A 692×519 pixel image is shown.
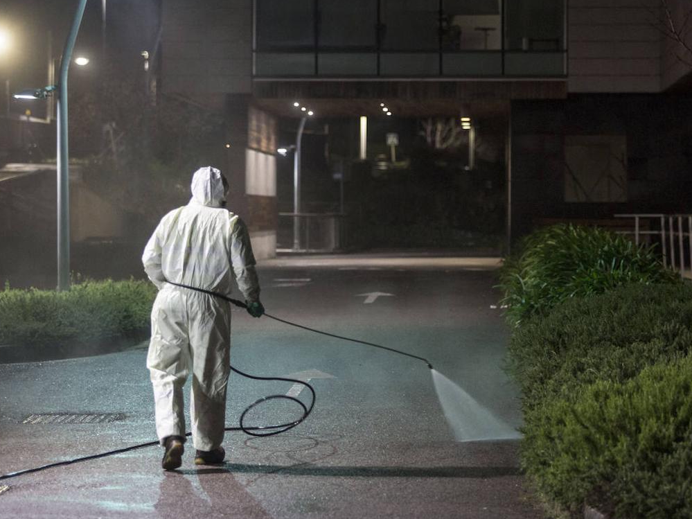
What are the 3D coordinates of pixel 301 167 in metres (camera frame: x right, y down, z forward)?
(-2.39, -4.98, 61.94)

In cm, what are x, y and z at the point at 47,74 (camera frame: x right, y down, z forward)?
(-1040, -645, 4028)

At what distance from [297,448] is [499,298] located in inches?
517

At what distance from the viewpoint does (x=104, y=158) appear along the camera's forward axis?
134 ft

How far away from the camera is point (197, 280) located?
285 inches

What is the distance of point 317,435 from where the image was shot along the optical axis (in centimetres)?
835

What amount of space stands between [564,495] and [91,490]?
107 inches

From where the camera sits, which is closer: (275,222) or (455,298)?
(455,298)

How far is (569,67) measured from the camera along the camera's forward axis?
30.2 m

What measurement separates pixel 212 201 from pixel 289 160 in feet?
174

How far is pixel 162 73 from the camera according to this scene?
3134 centimetres

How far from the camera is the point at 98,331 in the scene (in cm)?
1333

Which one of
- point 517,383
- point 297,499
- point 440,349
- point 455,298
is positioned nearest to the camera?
point 297,499

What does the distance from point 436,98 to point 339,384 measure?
804 inches

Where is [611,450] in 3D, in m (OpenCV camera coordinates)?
(1.26, 0.91, 5.40)

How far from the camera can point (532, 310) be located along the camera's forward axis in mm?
13392

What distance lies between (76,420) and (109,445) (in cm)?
115

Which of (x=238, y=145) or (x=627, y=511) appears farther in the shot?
(x=238, y=145)

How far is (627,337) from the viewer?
846cm

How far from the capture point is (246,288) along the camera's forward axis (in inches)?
284

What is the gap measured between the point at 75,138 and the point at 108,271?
18700mm

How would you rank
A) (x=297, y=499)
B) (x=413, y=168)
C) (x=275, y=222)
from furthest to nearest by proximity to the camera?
(x=413, y=168) → (x=275, y=222) → (x=297, y=499)

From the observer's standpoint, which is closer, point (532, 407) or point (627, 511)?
point (627, 511)
